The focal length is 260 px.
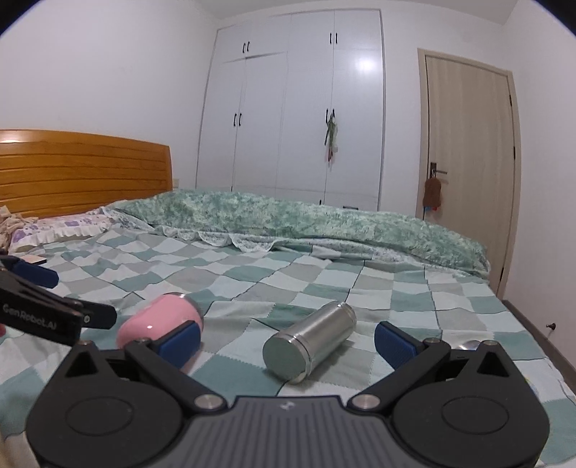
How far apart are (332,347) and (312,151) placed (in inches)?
78.27

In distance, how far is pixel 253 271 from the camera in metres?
0.681

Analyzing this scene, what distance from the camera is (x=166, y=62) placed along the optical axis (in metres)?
1.678

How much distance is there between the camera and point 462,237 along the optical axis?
89.6 cm

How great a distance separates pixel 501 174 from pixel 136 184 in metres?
2.827

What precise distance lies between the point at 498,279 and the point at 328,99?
2051mm

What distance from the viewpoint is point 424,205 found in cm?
181.6

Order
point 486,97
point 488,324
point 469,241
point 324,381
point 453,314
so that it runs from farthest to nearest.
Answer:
point 486,97 → point 469,241 → point 453,314 → point 488,324 → point 324,381

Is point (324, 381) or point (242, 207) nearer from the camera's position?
point (324, 381)

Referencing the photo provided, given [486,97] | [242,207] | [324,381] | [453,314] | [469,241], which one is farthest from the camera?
[486,97]

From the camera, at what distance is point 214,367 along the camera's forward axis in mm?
306

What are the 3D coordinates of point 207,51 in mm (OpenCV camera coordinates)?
(-854, -2202, 2078)

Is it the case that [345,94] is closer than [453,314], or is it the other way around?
[453,314]

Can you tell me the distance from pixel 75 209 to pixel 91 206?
127mm

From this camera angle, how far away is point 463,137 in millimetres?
1608

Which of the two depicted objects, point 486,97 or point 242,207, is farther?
point 486,97

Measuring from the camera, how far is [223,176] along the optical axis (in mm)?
2363

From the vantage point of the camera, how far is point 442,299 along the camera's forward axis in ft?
1.756

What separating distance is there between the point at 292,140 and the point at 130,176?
132.2cm

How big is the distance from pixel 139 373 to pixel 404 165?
213.6cm

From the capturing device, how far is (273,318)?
44.1 cm

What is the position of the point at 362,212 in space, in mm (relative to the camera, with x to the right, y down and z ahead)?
(287, -188, 1005)

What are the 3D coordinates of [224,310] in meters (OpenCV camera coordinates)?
(-0.108, 0.085, 0.441)
